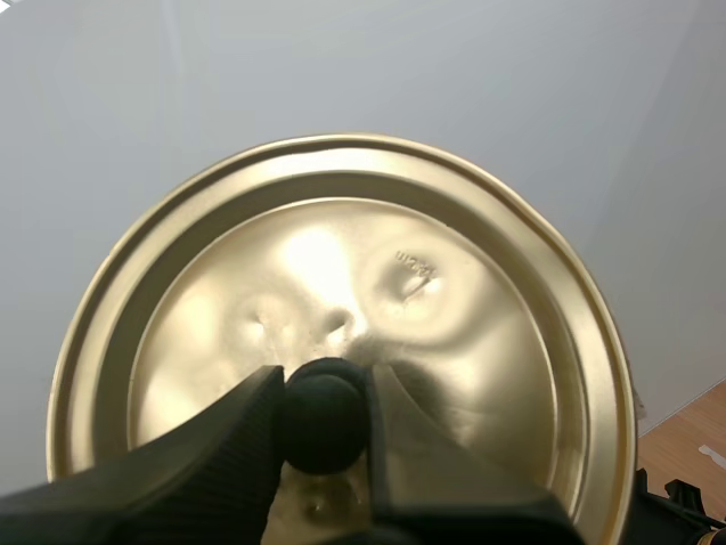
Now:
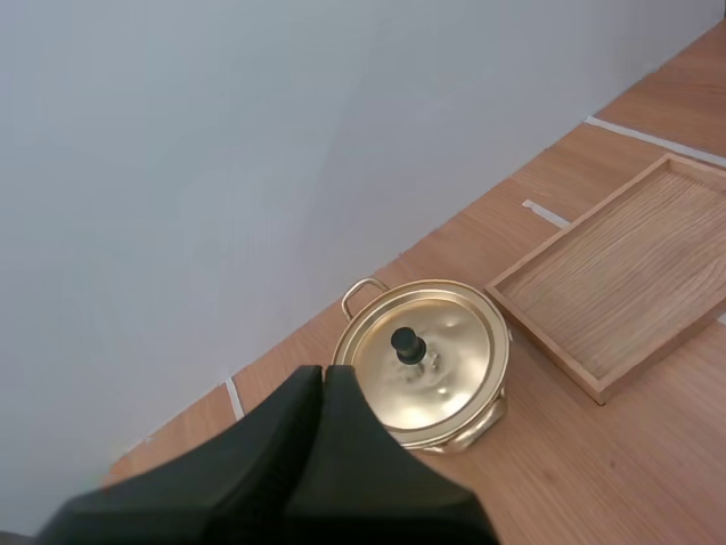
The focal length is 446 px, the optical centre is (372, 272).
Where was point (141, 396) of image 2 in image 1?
out of view
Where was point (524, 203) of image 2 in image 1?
[701, 449]
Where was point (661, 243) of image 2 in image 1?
out of view
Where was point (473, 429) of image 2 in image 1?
out of view
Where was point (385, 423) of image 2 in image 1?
out of view
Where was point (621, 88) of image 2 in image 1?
out of view
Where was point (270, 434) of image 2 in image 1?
on the gripper
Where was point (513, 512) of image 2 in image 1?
out of view
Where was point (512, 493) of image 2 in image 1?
out of view
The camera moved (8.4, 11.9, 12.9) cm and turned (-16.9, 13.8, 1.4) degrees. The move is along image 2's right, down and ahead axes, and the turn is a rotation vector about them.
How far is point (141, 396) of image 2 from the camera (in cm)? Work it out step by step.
Match in image 1: out of view, so can't triangulate
Depth ≈ 53.7 cm
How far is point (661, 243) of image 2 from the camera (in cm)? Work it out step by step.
Match in image 1: out of view, so can't triangulate
Depth ≈ 43.6 cm
